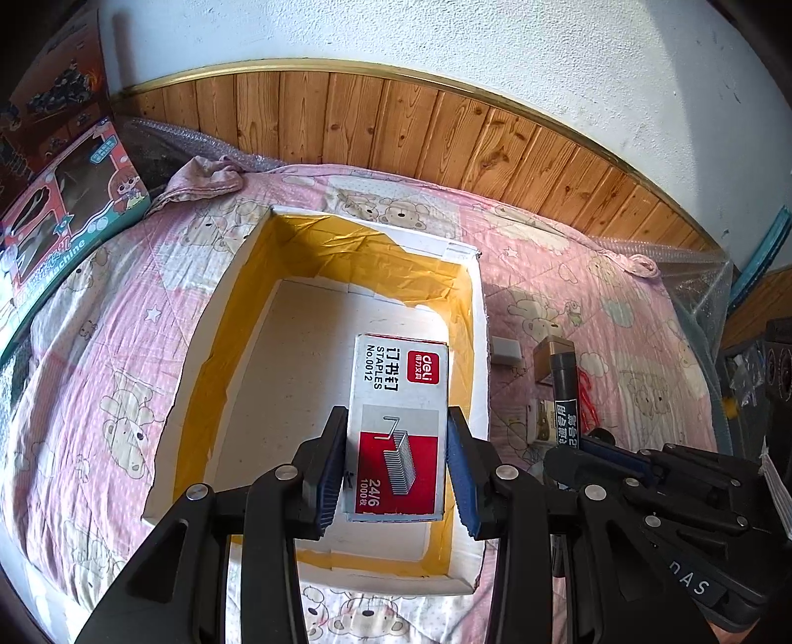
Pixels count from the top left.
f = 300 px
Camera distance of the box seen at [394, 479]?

9.9 centimetres

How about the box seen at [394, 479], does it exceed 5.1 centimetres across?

no

